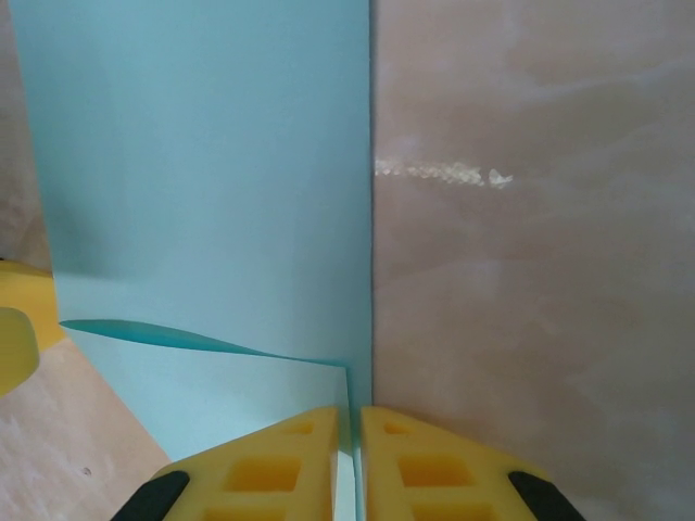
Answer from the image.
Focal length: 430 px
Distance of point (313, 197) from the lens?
It's about 9 cm away.
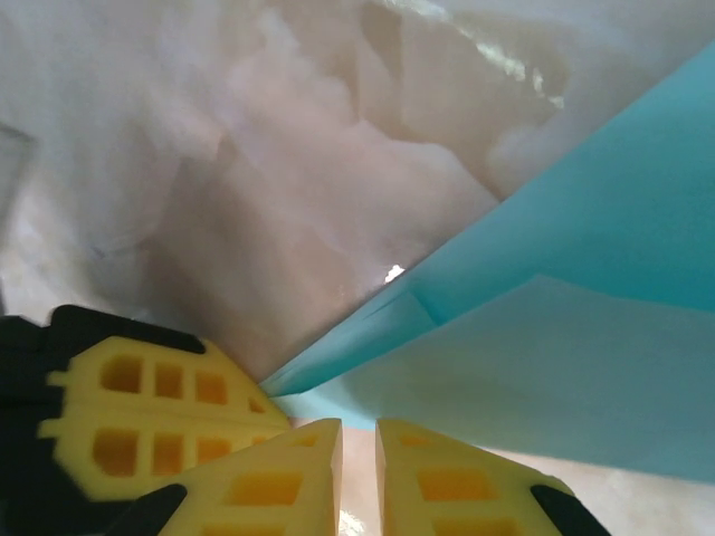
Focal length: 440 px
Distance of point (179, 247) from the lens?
It's about 13 cm away.
